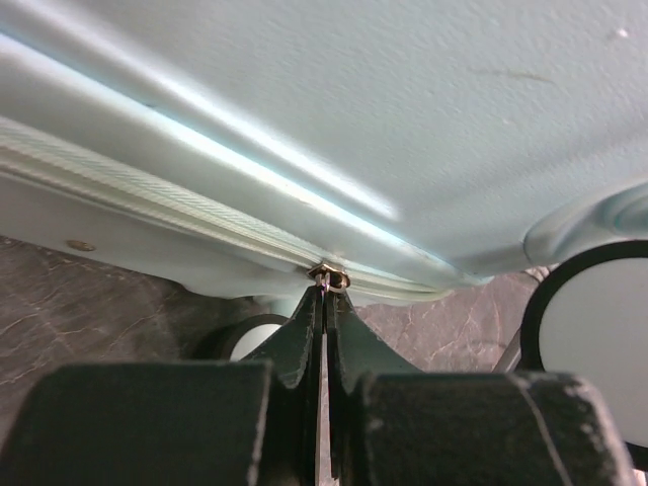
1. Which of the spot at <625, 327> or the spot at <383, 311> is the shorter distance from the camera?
The spot at <625, 327> sits closer.
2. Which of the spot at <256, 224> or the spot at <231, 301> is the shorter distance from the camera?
The spot at <256, 224> sits closer.
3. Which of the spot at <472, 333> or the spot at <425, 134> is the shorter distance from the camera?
The spot at <425, 134> sits closer.
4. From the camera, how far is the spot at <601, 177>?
It's roughly 0.099 metres from the lens.
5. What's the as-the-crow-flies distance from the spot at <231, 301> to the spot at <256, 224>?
approx 0.140 metres
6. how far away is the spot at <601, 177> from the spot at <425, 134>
My estimate is 0.050 metres.
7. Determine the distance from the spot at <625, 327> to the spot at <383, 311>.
About 0.239 metres, straight-line.
